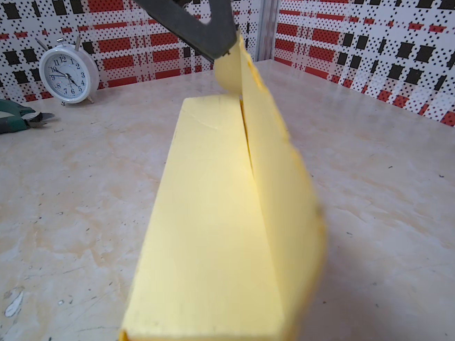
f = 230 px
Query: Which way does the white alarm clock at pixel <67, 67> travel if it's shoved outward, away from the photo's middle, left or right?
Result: Left.
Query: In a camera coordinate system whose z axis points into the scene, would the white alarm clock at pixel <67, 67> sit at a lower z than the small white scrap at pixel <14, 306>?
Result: No.
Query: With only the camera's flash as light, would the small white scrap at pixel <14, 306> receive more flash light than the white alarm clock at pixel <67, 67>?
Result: Yes.
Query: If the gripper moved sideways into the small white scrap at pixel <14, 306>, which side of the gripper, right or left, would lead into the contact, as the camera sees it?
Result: Left.
